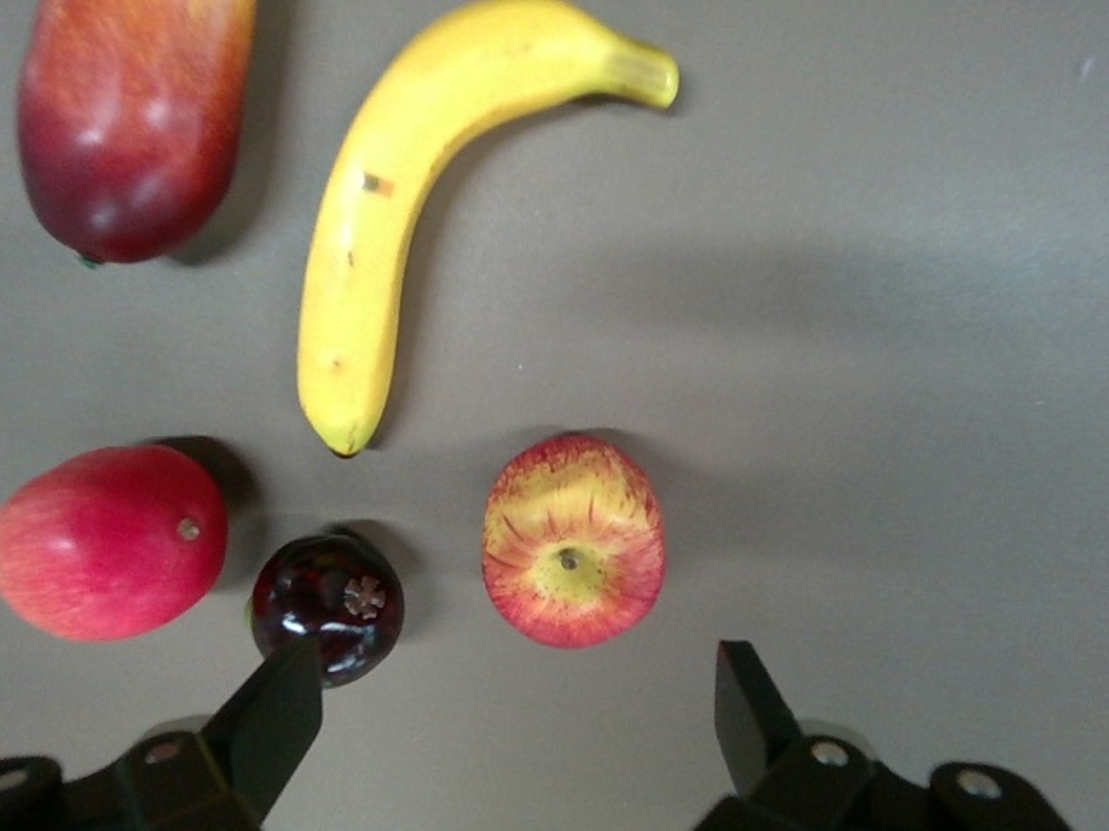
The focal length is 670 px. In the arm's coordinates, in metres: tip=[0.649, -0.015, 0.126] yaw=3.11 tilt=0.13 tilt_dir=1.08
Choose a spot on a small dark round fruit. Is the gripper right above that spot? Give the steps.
Small dark round fruit: at (328, 603)
Going straight down, the gripper lands at: (541, 564)
Error right in the image ≈ -0.082 m
Error up in the image ≈ -0.022 m
Image right, in the arm's axes = (cos(yaw), sin(yaw)) = (cos(3.11), sin(3.11)) = (-1.000, 0.032)
Image up, in the arm's axes = (-sin(yaw), cos(yaw)) = (-0.032, -1.000)
Move = error right × image right + error up × image up = -0.082 × (-1.000, 0.032) + (-0.022) × (-0.032, -1.000) = (0.083, 0.019) m
Target = tip + move = (0.649, -0.015) + (0.083, 0.019) = (0.732, 0.004) m
Length of the move = √(0.083² + 0.019²) = 0.085 m
Lined up (within 0.02 m)? 0.085 ≥ 0.02, so no
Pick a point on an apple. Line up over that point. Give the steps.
Apple: at (576, 541)
Going straight down, the gripper lands at: (541, 564)
Error right in the image ≈ 0.012 m
Error up in the image ≈ 0.008 m
Image right, in the arm's axes = (cos(yaw), sin(yaw)) = (cos(3.11), sin(3.11)) = (-1.000, 0.032)
Image up, in the arm's axes = (-sin(yaw), cos(yaw)) = (-0.032, -1.000)
Move = error right × image right + error up × image up = 0.012 × (-1.000, 0.032) + 0.008 × (-0.032, -1.000) = (-0.012, -0.008) m
Target = tip + move = (0.649, -0.015) + (-0.012, -0.008) = (0.637, -0.023) m
Length of the move = √((-0.012)² + (-0.008)²) = 0.014 m
Lined up to begin with (within 0.02 m)? 0.014 < 0.02, so yes
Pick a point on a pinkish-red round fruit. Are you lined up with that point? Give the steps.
Pinkish-red round fruit: at (110, 541)
Going straight down, the gripper lands at: (541, 564)
Error right in the image ≈ -0.153 m
Error up in the image ≈ 0.008 m
Image right, in the arm's axes = (cos(yaw), sin(yaw)) = (cos(3.11), sin(3.11)) = (-1.000, 0.032)
Image up, in the arm's axes = (-sin(yaw), cos(yaw)) = (-0.032, -1.000)
Move = error right × image right + error up × image up = -0.153 × (-1.000, 0.032) + 0.008 × (-0.032, -1.000) = (0.153, -0.013) m
Target = tip + move = (0.649, -0.015) + (0.153, -0.013) = (0.802, -0.028) m
Length of the move = √(0.153² + (-0.013)²) = 0.154 m
Lined up (within 0.02 m)? 0.154 ≥ 0.02, so no
